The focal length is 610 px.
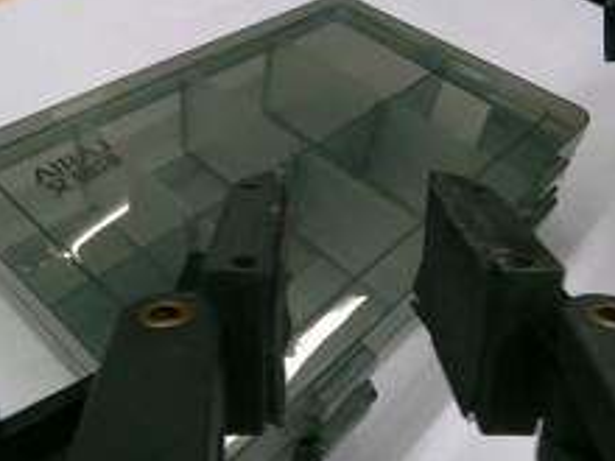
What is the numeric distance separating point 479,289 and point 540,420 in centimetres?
2.2

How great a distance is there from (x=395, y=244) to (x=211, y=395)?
0.12 m

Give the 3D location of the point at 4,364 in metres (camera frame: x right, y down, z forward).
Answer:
(-0.095, 0.042, 0.191)

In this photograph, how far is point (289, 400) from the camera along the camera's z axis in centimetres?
14.3

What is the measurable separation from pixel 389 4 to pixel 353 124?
0.639 feet

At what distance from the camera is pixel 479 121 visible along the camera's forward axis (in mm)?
268

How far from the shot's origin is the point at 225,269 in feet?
0.26

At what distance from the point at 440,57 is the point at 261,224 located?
20.1cm

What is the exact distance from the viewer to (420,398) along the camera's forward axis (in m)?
0.20

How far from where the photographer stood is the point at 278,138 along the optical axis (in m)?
0.22

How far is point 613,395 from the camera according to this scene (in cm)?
6.0

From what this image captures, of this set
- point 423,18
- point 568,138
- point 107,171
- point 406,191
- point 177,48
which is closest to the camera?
point 107,171

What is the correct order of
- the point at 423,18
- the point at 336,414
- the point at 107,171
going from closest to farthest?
the point at 336,414 < the point at 107,171 < the point at 423,18

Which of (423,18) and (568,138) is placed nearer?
(568,138)

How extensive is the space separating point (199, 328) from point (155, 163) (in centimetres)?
19.2

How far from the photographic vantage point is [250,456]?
0.14 metres

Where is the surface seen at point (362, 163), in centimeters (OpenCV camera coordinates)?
(2.3, -2.8, 25.4)

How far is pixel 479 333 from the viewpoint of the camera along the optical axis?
83 millimetres

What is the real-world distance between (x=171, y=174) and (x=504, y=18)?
266 millimetres

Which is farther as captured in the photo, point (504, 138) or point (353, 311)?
point (504, 138)

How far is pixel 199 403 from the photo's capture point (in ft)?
0.20

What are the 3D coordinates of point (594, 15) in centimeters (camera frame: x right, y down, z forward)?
(20.3, -15.3, 42.2)

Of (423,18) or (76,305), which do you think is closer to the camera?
(76,305)
